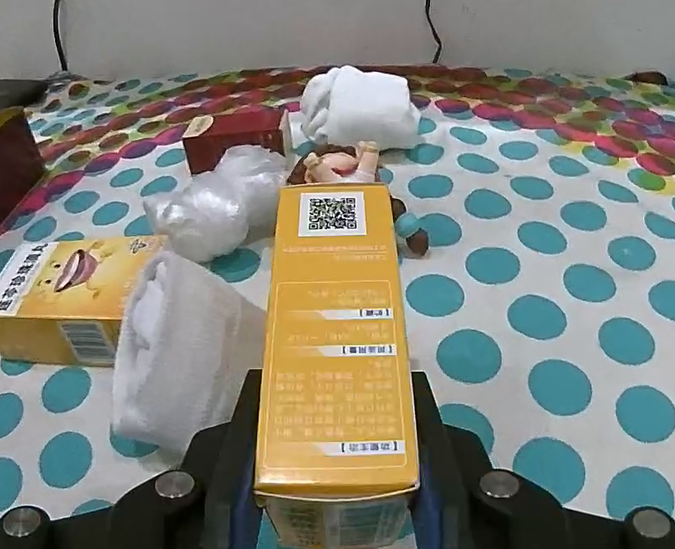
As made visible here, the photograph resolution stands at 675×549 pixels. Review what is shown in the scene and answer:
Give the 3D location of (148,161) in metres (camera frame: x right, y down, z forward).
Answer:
(-0.131, -0.077, 0.335)

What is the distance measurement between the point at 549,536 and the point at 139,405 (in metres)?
0.12

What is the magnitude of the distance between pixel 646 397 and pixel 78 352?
22.3 centimetres

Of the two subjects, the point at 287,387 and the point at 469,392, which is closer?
the point at 287,387

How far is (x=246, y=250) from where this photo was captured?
0.25 metres

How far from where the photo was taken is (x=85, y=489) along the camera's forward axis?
0.15m

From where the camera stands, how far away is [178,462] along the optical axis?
0.536 feet

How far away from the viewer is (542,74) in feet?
1.27

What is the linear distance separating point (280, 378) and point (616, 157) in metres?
0.27

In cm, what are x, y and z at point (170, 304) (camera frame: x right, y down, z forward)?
(-5.4, 1.0, 15.9)

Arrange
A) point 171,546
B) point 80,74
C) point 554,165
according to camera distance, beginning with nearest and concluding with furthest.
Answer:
point 171,546 < point 554,165 < point 80,74

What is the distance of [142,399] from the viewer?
14.7 centimetres

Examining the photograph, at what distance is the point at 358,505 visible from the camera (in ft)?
0.29

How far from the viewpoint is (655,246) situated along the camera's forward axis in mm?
217

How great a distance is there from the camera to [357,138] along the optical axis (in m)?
0.29

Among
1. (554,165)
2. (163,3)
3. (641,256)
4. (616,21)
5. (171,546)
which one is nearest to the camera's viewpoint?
(171,546)

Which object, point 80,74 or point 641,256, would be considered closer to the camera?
point 641,256

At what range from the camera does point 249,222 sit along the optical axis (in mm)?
231

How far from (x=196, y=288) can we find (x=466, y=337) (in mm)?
102

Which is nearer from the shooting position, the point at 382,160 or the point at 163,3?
the point at 382,160

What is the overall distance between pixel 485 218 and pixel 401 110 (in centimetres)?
8.0

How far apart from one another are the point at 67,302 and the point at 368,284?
136 mm

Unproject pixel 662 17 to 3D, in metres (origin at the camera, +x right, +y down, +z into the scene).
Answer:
(0.278, -0.216, 0.334)
